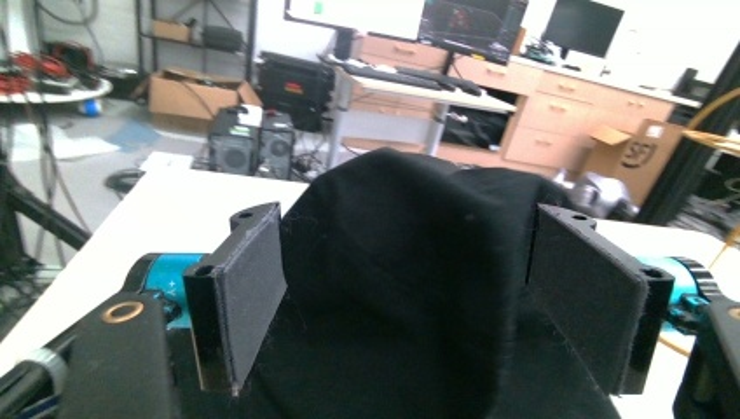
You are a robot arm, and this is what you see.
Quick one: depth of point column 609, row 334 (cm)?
7.3 cm.
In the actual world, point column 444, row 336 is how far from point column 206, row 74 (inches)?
123.0 in.
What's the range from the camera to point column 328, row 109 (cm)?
276.4 cm.
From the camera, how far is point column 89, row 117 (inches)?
86.4 in.
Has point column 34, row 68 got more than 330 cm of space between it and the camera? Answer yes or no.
No.
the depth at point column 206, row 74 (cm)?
282.2 cm.
